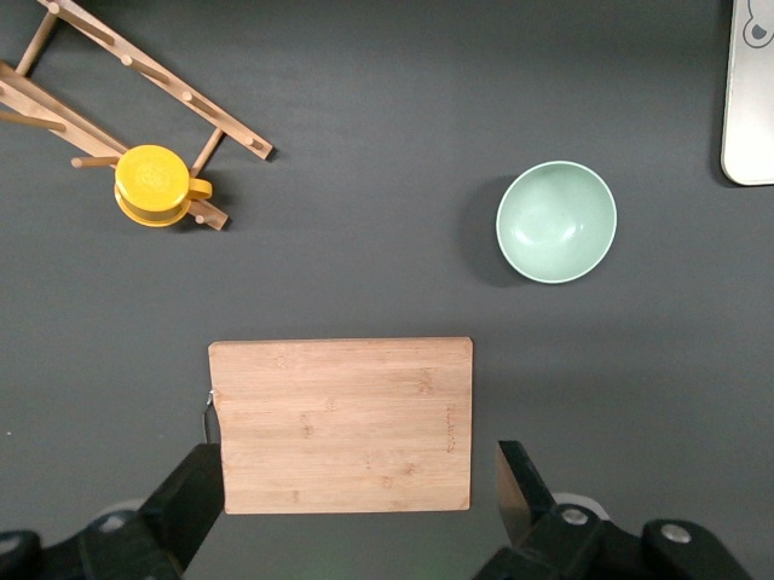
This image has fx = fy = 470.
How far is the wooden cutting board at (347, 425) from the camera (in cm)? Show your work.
Real span ≈ 32.5 cm
Edge pixels: (220, 428), (471, 423)
Span in the image = √((471 − 220)² + (428 − 423)²) = 251 px
Depth = focal length × real span ÷ span in the image = 470 × 32.5 ÷ 251 = 60.9 cm
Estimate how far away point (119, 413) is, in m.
0.616
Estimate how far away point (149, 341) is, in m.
0.598
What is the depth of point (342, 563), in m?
0.659
